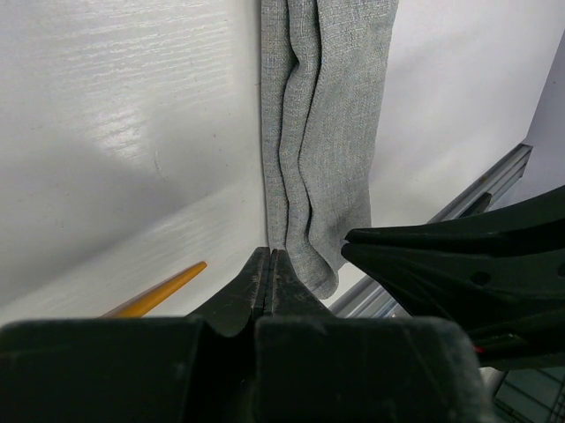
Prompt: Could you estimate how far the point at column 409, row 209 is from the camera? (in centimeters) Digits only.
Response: 37

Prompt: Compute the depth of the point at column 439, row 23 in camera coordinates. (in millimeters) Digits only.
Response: 261

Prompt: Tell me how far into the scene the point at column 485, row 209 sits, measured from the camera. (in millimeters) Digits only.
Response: 563

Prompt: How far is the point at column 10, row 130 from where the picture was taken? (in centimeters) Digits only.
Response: 11

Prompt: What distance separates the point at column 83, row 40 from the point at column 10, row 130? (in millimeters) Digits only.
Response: 37

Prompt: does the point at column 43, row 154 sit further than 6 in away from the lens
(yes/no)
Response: no

